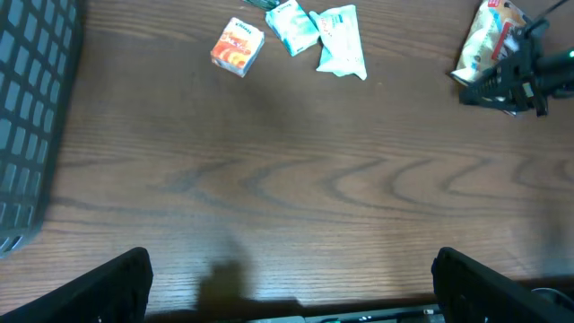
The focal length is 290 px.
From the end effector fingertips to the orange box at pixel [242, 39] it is 39 cm.
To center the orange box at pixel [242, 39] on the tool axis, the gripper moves 7 cm to the left and 5 cm up.
